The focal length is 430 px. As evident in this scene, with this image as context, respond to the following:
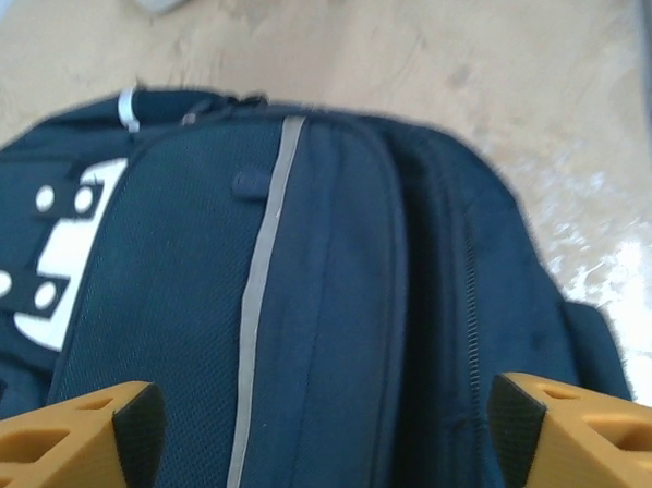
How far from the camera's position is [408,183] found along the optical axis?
167 mm

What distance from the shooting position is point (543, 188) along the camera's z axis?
282 millimetres

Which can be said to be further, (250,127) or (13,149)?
(13,149)

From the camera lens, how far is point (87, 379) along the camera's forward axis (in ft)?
0.607

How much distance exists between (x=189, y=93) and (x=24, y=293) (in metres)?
0.169

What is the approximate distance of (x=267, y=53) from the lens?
0.396 m

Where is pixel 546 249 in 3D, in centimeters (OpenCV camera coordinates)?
(13.8, 0.4, 26.6)

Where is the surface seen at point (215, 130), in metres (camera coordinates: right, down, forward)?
(-0.054, -0.056, 0.207)

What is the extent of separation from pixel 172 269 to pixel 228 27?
33.2 centimetres

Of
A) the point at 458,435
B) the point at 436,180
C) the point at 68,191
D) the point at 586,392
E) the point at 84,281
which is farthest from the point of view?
the point at 68,191

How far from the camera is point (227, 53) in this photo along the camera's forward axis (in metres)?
0.410

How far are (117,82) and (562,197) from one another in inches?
16.71

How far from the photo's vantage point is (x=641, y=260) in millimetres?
251

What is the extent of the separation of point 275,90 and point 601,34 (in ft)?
0.854

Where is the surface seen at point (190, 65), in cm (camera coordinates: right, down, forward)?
(-13.5, -17.7, 41.6)

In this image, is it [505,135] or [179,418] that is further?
[505,135]

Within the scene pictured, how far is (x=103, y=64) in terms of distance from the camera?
450 mm

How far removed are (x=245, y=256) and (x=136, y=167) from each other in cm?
8.6

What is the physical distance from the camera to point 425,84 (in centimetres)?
33.9

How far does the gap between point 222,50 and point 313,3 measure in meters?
0.100

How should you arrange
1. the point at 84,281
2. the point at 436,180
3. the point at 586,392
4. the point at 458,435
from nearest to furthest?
the point at 586,392 → the point at 458,435 → the point at 436,180 → the point at 84,281

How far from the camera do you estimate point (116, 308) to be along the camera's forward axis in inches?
7.60

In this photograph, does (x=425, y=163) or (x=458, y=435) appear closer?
(x=458, y=435)
